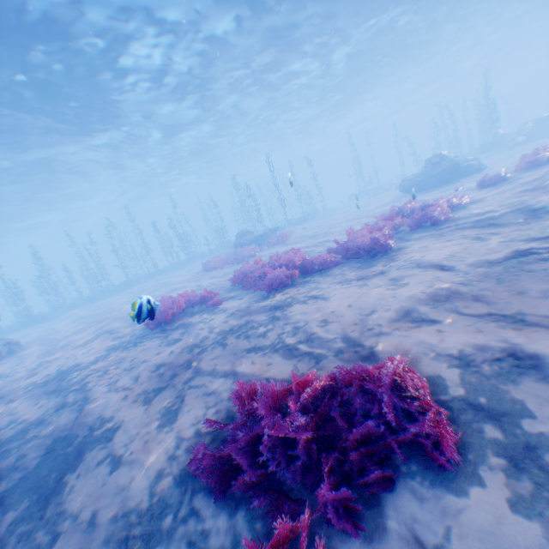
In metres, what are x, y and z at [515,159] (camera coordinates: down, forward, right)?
(-7.26, 17.27, 15.13)

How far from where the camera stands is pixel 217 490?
2748 millimetres

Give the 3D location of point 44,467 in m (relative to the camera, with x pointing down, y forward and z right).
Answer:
(2.84, 4.05, -3.40)

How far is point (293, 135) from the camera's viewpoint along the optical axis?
1799 inches

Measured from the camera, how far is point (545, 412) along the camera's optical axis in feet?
7.22

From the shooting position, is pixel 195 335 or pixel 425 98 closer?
pixel 195 335

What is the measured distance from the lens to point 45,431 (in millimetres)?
4836

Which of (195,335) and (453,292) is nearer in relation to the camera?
(453,292)

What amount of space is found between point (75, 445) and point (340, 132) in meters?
63.7

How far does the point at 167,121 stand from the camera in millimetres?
24375

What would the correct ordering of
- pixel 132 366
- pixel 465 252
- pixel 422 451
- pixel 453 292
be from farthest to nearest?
pixel 132 366 → pixel 465 252 → pixel 453 292 → pixel 422 451

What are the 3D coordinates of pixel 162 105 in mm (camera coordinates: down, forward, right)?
(-13212, 21516, -8774)

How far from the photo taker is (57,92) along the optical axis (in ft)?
52.1

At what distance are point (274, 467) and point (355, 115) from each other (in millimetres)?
54924

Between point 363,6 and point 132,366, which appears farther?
point 363,6

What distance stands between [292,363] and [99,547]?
2.83 meters

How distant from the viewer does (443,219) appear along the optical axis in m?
8.60

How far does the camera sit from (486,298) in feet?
12.5

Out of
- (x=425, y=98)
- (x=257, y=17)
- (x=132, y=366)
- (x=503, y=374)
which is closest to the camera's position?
(x=503, y=374)

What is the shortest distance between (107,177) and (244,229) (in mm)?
21759

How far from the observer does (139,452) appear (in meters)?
3.68

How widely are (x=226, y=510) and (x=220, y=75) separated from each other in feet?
81.2

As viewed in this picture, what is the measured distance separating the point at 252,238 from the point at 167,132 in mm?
14621
